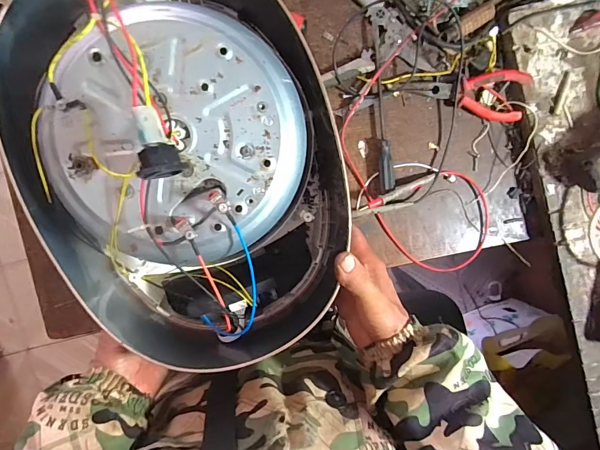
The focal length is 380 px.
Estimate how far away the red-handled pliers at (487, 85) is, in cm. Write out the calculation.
Edge pixels: (460, 82), (533, 82)
True size parallel to the image plane ≈ 9.1 cm
Size in the image = 533 - 460 = 73 px
Depth = focal length * true size / size in the image = 380 * 9.1 / 73 = 47.4 cm
